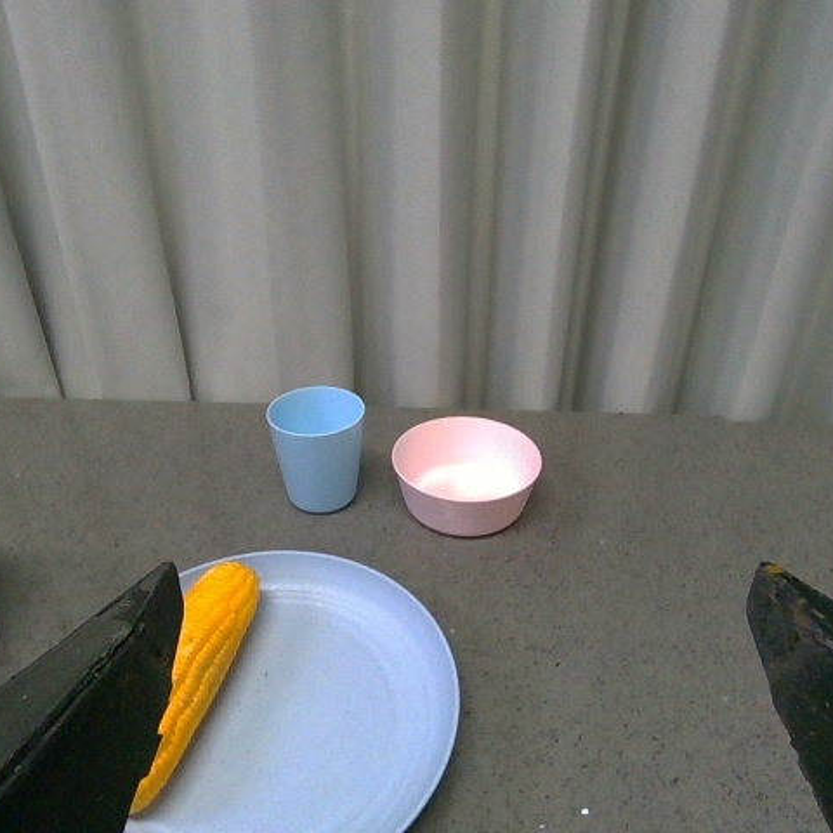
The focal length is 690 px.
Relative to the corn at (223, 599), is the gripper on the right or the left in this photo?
Right.
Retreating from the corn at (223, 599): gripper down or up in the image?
Up.
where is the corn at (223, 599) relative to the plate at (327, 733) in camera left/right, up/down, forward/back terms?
Left 6.7 centimeters, up 6.7 centimeters, forward 3.4 centimeters.
